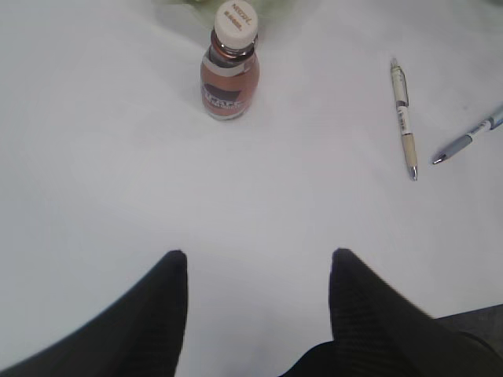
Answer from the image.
Q1. Which way is the pen @ column 398, row 82 from the gripper, left or right?
A1. right

Q2. Which way is the bottle from the gripper, left or right?
A2. left

Q3. What vertical offset, in the gripper frame, lies between the pen @ column 398, row 82 and the gripper's approach axis in inches? Just the number. Positive means down.
A3. -0.4

Q4. Give the along-axis distance from the fingertip plane to the pen @ column 398, row 82. I need it in inches. Just the number.
A4. 14.9

Q5. What is the remaining forward travel for the fingers to reach the bottle in inches? Just the number.
A5. 9.2

Q6. vertical offset of the bottle from the tool axis in the gripper frame in inches? Just the number. Count down as positive.
A6. -1.7

